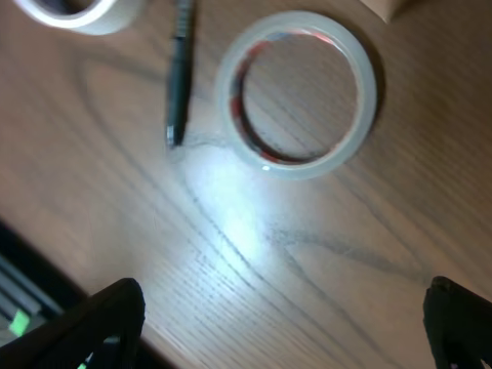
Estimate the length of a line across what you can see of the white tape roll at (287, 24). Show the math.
Real span ≈ 9.3 cm
Edges: (226, 126), (369, 62)
Span in the image = √((369 - 226)² + (126 - 62)²) = 157 px
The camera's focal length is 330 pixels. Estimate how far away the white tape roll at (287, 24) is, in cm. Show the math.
Depth = focal length × real span / span in the image = 330 × 9.3 / 157 = 19.5 cm
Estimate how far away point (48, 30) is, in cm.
22.9
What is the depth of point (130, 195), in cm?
24.5
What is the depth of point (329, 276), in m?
0.223
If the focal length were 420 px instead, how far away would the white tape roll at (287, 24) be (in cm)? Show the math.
Depth = focal length × real span / span in the image = 420 × 9.3 / 157 = 24.9 cm
